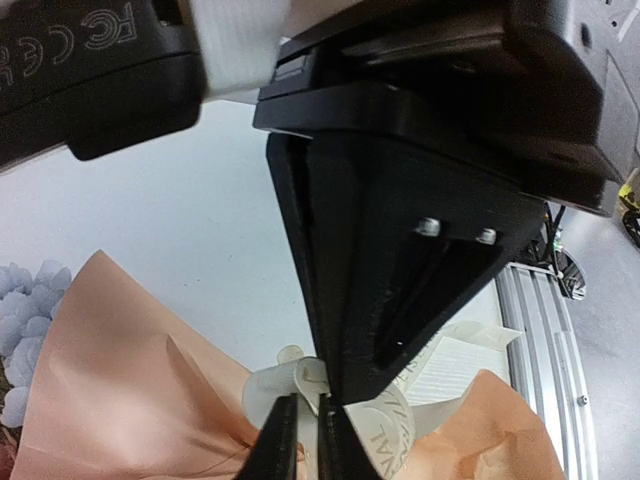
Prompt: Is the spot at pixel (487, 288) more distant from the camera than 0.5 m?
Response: no

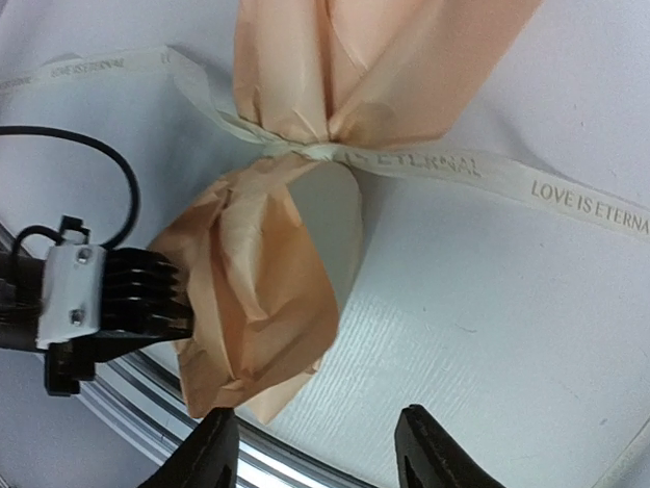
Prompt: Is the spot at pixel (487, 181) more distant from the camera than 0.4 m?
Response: no

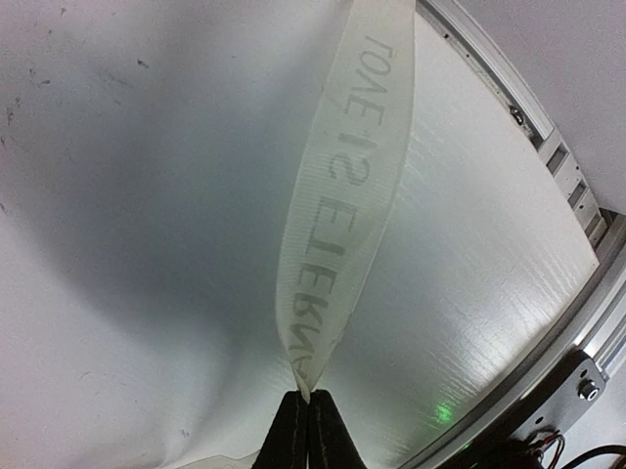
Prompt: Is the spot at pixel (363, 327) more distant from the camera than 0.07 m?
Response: yes

